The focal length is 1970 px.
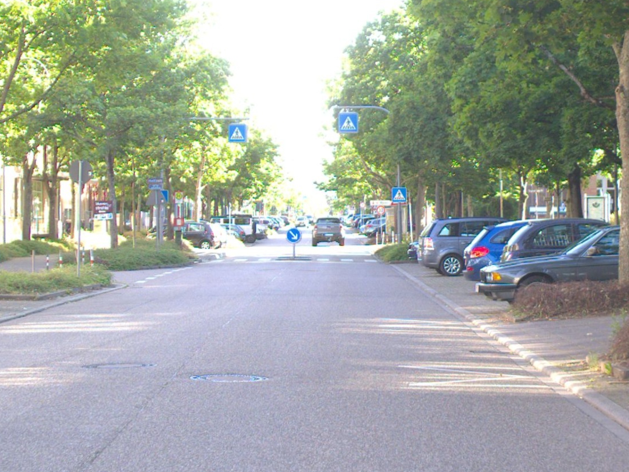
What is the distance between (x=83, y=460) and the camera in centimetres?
1284

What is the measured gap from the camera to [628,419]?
1568 centimetres

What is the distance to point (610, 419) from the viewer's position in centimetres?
1585

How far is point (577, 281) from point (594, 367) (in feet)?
36.6

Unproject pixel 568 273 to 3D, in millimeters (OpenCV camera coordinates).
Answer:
(4129, 600, 31937)

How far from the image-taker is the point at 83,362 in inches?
844

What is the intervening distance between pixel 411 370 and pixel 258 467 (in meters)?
8.22

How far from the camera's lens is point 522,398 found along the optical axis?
57.8 ft

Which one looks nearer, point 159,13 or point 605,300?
point 605,300

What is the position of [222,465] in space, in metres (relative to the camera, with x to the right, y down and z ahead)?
(-0.59, 1.45, 12.53)

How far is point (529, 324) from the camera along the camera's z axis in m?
28.8

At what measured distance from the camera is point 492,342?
2566 cm

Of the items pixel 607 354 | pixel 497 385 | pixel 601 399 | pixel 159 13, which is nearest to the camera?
pixel 601 399

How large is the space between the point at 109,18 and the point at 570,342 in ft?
60.0

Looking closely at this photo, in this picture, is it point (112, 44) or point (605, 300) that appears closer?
point (605, 300)

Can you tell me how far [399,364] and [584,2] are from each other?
4.41 m

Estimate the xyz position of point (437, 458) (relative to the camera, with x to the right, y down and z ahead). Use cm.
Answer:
(81, 145, 1295)

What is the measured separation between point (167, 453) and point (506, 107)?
3744 centimetres

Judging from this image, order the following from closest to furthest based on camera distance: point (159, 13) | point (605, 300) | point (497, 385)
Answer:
point (497, 385) < point (605, 300) < point (159, 13)

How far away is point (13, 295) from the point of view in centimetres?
3608

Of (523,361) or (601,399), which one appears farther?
(523,361)

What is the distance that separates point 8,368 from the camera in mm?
20872

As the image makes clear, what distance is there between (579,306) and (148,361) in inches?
393
